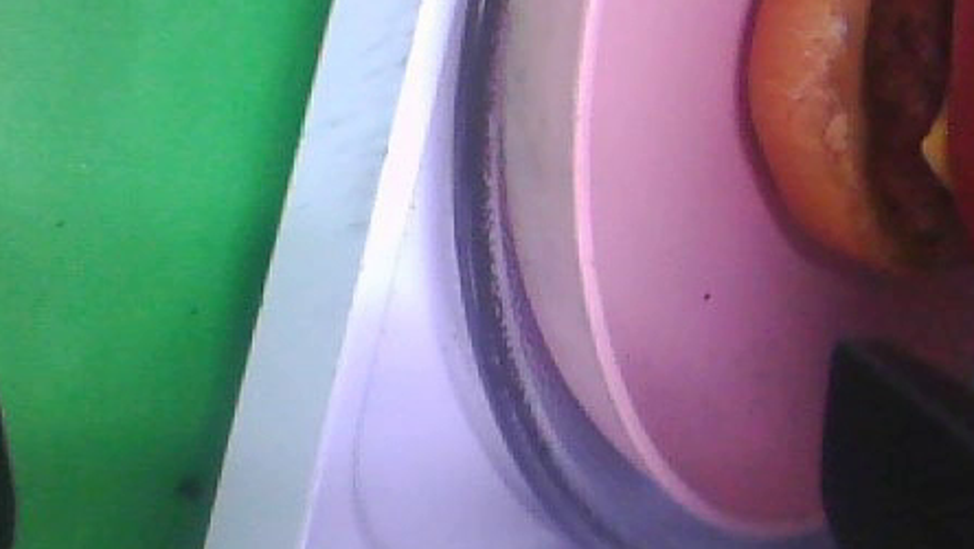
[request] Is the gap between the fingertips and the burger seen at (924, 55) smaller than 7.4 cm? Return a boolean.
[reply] False
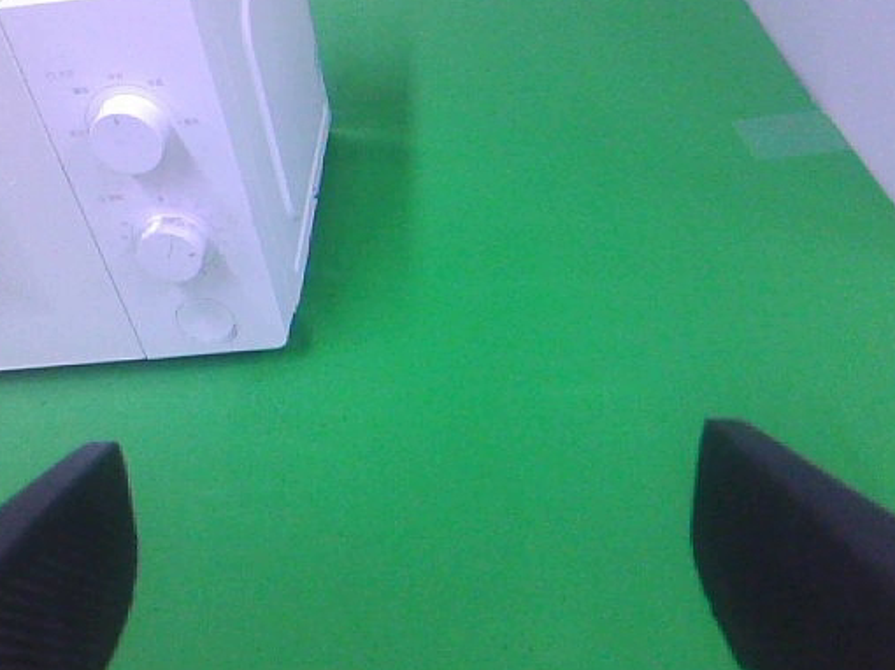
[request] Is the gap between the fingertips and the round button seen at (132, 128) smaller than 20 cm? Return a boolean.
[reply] False
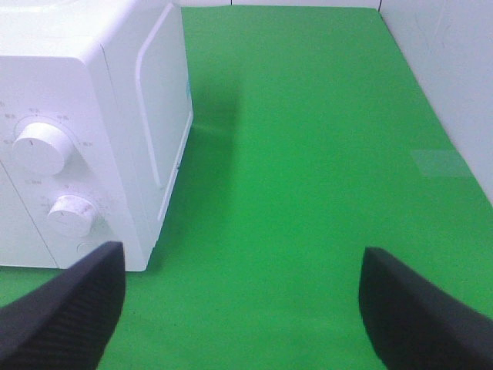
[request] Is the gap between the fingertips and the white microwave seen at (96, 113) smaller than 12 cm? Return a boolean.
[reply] False
